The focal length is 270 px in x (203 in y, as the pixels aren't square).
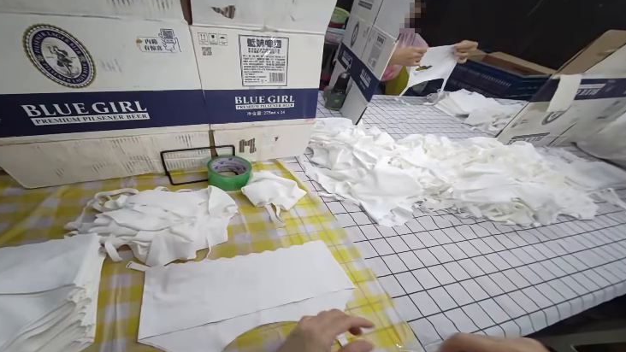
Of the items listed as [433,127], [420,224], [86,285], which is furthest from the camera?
[433,127]

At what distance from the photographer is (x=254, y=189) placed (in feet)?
1.84

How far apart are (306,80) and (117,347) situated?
26.01 inches

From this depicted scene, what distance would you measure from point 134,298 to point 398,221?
52.7cm

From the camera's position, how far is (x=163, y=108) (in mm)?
495

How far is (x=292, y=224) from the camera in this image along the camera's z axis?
0.53 metres

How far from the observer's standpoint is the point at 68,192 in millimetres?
496

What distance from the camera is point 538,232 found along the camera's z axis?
694 mm

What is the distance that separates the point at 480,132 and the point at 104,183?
4.453 feet

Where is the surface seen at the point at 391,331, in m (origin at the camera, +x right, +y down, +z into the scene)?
(0.117, 0.314, 0.376)

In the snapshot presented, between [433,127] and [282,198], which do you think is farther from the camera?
[433,127]

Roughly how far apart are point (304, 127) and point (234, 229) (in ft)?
1.16

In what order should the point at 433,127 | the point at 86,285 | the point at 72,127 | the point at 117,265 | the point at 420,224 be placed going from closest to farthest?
the point at 86,285, the point at 117,265, the point at 72,127, the point at 420,224, the point at 433,127

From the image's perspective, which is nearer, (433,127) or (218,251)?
(218,251)

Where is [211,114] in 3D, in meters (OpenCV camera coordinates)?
(-0.201, -0.156, 0.541)

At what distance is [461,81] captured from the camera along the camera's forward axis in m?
2.19

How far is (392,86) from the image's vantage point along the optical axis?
2356 millimetres

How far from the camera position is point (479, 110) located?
1352 mm

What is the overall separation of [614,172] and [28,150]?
1663 millimetres

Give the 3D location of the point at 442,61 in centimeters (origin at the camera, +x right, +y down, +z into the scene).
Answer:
(52.4, -61.5, 126.2)

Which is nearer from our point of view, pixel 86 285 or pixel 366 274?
pixel 86 285

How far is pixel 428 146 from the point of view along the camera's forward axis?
0.79m

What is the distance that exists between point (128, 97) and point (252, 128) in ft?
0.75
